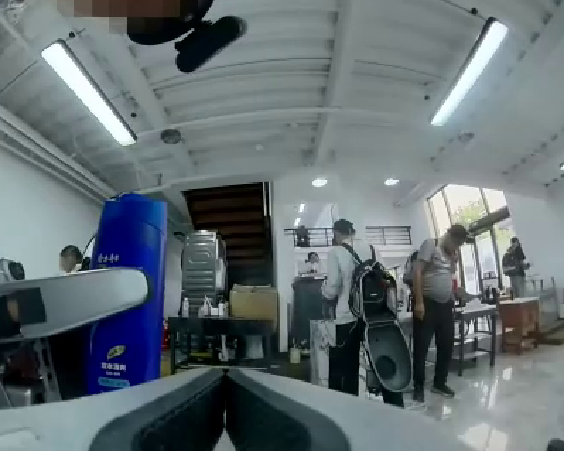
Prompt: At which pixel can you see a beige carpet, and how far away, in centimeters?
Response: not in this picture

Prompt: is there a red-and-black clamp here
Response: no

